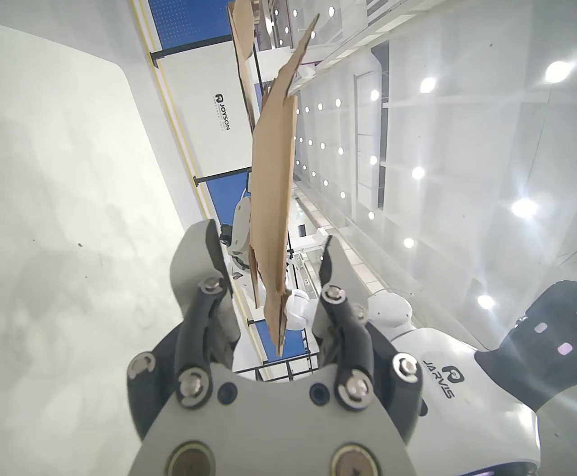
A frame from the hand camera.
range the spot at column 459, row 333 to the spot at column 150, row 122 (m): 6.07
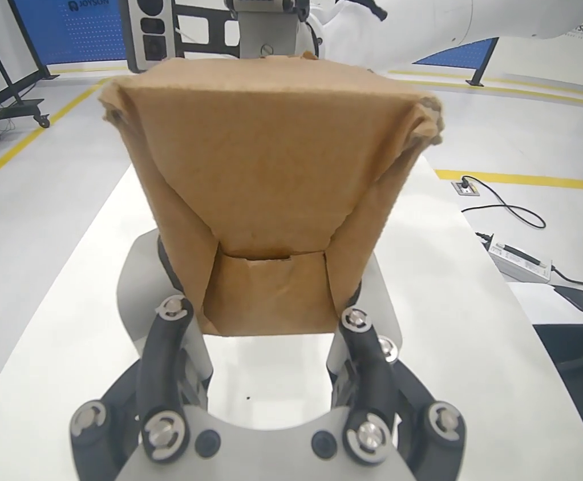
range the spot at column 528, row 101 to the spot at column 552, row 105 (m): 0.24
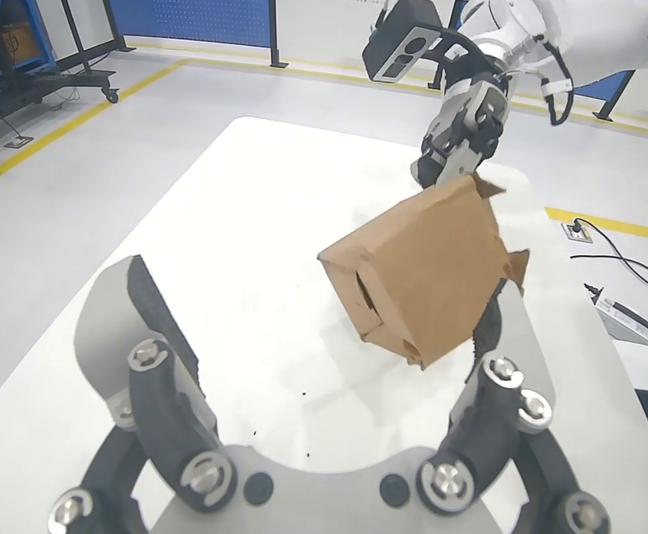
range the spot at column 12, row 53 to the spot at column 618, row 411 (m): 3.35
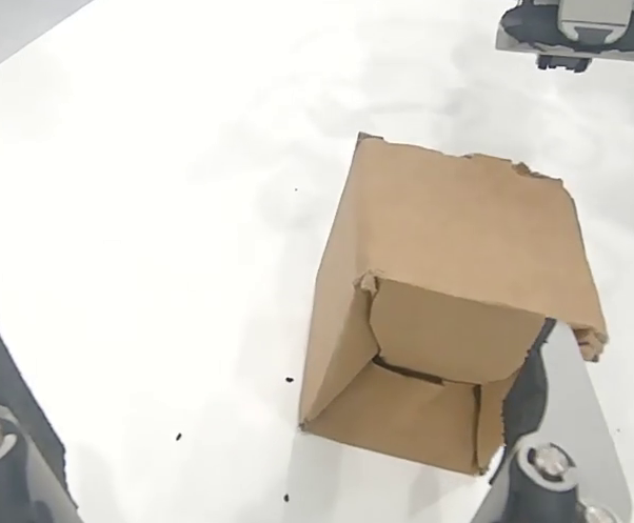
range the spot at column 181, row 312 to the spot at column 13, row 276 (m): 0.08
